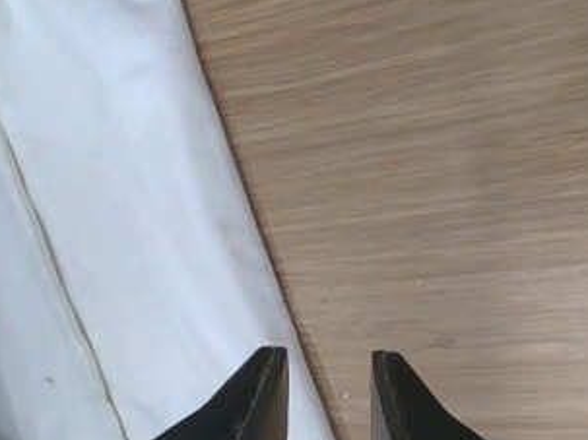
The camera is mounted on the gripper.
[request] What's the depth to pixel (410, 8)? Reply in plain English.
[reply] Measured from the camera, pixel (410, 8) is 26.4 cm away.
[request] Depth reading at pixel (0, 361)? Reply in plain English.
[reply] Seen from the camera, pixel (0, 361) lies at a depth of 38.5 cm.
[request] Tell me how far into the scene pixel (422, 194) sits, measured from the camera. Reply in plain English.
[reply] Pixel (422, 194) has a depth from the camera of 27.6 cm.
